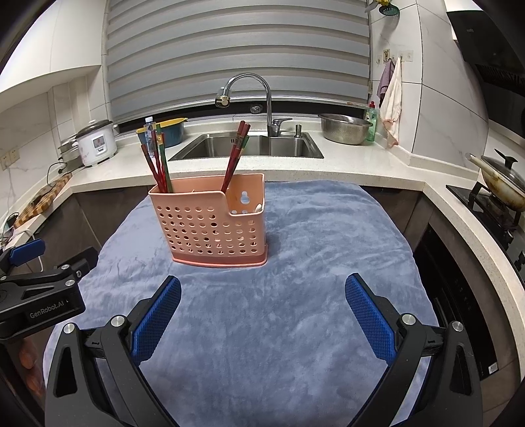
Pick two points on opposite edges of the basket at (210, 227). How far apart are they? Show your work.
True span ≈ 15.9 cm
Edge pixels: (205, 176), (210, 267)
Span in the image = √((210 − 205)² + (267 − 176)²) = 91 px
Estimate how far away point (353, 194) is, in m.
0.54
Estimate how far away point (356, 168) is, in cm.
59.6
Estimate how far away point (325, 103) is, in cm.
99.4
